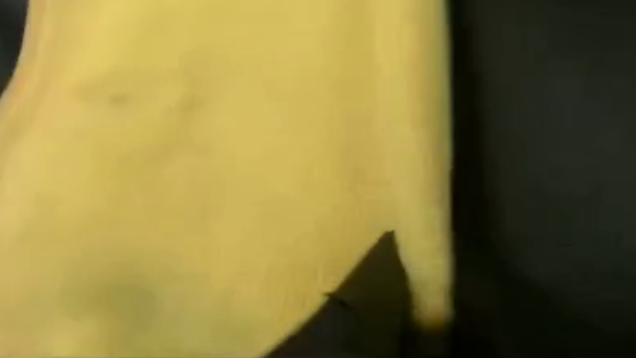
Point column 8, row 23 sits 25cm from the camera.
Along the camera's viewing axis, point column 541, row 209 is 10cm out.
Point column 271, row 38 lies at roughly 15cm from the camera.
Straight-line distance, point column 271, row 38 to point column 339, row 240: 6cm.
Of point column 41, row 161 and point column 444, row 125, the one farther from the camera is point column 41, row 161.
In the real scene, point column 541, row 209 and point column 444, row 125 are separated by 3cm, point to point.
